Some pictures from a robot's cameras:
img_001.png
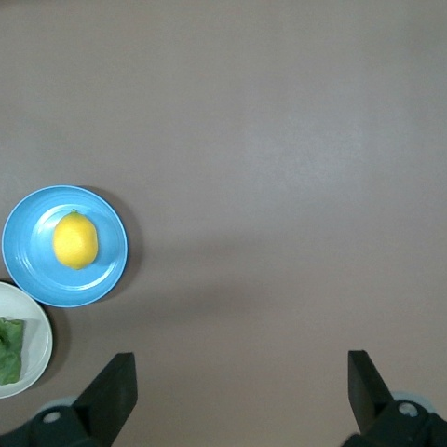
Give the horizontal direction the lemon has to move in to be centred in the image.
Right.
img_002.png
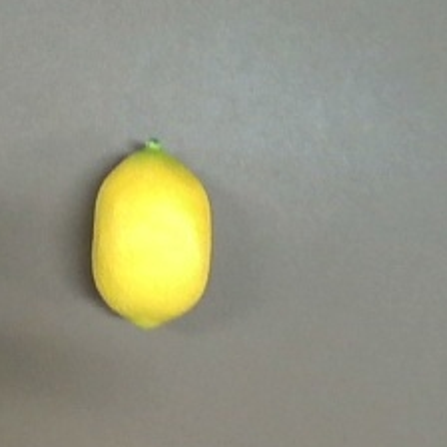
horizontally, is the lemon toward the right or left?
Left.
